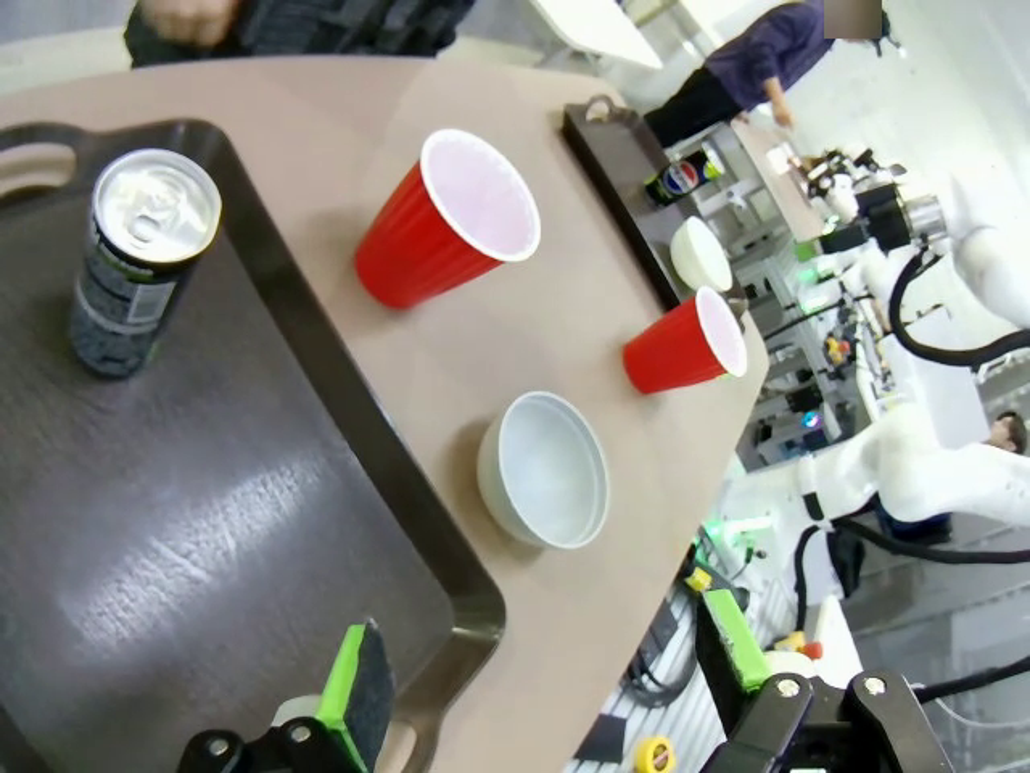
What's your best estimate of how long the red cup near (403, 261) is? No need to be exact. Tell me briefly.
0.12m or so.
